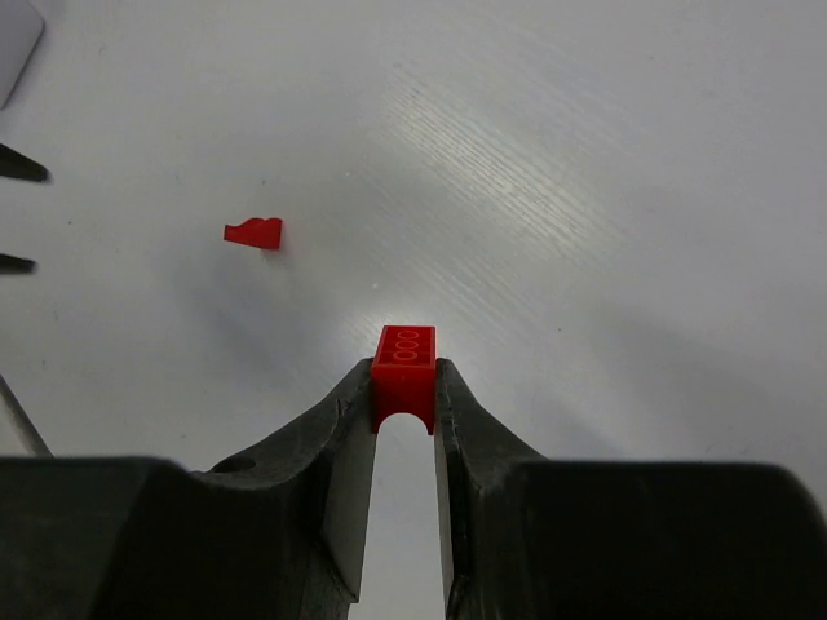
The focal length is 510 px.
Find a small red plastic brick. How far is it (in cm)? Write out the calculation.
Pixel: (403, 373)
Edge pixels: (372, 378), (434, 380)
Size in the image = sqrt((434 - 372)^2 + (380 - 378)^2) = 62 px
Actual size: about 1.5 cm
Distance = focal length * actual size / size in the image = 510 * 1.5 / 62 = 12.3 cm
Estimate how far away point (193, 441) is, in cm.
33.8
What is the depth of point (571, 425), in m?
0.24
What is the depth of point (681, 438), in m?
0.23
